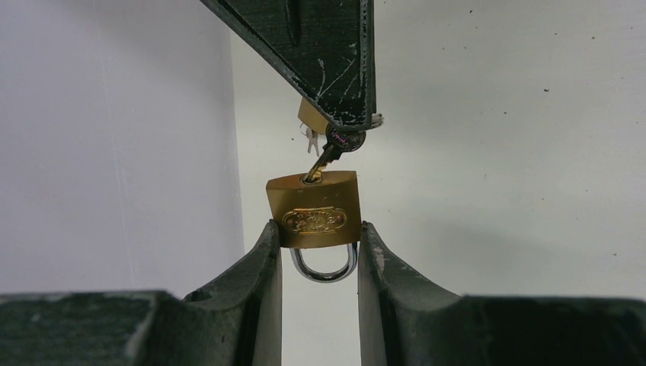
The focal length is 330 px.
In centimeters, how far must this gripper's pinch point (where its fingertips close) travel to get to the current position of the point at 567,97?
26.3

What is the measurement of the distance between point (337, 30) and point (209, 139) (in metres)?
0.69

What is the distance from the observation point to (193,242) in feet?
2.43

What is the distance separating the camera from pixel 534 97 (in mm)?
299

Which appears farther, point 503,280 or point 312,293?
point 503,280

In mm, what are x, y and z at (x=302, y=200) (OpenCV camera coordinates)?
(-10, 6, 130)

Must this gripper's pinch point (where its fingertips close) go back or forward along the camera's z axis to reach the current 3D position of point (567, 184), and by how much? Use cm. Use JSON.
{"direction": "forward", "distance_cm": 14.1}

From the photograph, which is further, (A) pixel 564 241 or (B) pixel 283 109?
(B) pixel 283 109

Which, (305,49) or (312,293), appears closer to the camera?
(312,293)

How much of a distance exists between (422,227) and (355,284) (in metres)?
0.35

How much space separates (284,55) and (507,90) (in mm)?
286

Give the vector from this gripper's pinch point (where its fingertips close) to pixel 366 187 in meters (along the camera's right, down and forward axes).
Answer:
(0.057, -0.014, 0.321)

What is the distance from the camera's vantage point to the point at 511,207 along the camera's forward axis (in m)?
0.33

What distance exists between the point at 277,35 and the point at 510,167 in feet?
0.97

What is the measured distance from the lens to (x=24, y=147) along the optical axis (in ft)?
1.77

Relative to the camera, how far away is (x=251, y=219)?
0.75 m

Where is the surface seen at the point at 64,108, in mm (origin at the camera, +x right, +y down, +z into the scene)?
(-458, -131, 566)

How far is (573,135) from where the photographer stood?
0.28 meters

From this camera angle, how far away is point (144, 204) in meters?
0.67

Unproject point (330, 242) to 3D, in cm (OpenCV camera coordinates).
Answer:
(0.1, 2.0, 11.3)

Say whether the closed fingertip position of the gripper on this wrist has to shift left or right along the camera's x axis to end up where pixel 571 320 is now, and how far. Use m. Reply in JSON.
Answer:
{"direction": "right", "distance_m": 0.026}

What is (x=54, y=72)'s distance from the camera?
0.55 metres

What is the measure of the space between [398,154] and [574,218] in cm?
19.7

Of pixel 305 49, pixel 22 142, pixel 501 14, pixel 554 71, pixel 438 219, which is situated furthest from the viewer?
pixel 22 142

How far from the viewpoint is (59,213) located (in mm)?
578

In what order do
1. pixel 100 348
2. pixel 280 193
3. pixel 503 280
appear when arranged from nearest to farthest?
pixel 100 348, pixel 280 193, pixel 503 280

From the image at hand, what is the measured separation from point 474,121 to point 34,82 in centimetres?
67.4
